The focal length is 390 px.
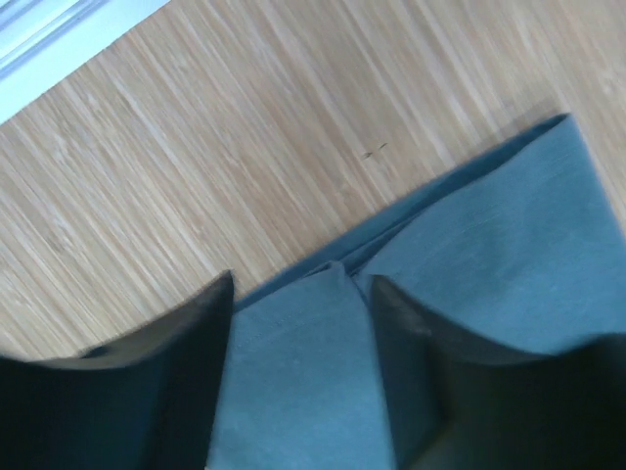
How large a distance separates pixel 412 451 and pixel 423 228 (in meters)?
0.116

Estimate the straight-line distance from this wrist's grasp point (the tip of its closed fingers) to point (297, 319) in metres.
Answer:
0.053

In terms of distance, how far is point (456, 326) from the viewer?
0.313ft

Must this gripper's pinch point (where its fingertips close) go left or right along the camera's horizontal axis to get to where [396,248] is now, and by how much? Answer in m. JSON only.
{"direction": "right", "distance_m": 0.044}

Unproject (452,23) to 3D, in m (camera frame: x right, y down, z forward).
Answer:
(0.065, -0.101, 0.179)

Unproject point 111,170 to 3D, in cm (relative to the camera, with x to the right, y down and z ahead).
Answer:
(-9.7, -3.2, 18.2)

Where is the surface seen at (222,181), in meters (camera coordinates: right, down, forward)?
(-0.044, -0.027, 0.185)

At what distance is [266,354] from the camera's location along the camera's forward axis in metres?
0.198

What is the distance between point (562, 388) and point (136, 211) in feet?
0.607

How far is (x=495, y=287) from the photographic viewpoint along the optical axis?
0.195 metres

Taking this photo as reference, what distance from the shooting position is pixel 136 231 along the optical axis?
18.7 cm

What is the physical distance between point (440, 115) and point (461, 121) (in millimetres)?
11

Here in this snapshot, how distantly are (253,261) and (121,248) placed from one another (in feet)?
0.214

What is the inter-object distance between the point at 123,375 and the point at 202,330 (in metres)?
0.042

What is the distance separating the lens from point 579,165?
18.5cm

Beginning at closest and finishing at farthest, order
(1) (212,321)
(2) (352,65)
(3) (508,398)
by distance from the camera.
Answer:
(3) (508,398)
(1) (212,321)
(2) (352,65)

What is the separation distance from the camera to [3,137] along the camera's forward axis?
0.178 metres

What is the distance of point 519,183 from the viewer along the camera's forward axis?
0.600 feet

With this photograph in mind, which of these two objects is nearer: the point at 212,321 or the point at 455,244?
the point at 212,321

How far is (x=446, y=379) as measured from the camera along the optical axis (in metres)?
0.069

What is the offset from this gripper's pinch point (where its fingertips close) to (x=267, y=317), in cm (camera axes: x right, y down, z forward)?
(-2.0, 2.3, 4.6)

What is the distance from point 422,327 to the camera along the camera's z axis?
0.308 ft

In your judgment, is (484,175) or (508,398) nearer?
(508,398)

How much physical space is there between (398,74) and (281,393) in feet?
0.558

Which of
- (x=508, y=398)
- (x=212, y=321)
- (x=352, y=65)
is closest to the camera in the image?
(x=508, y=398)

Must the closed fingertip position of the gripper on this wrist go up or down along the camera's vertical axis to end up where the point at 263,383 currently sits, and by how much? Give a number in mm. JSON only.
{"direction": "down", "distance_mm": 58}

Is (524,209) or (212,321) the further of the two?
(524,209)
